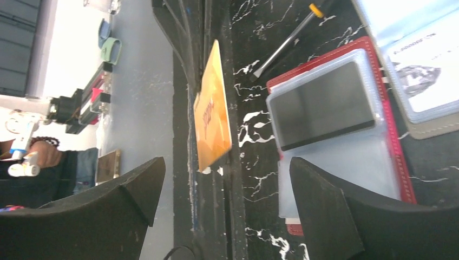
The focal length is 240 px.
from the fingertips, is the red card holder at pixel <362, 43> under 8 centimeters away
no
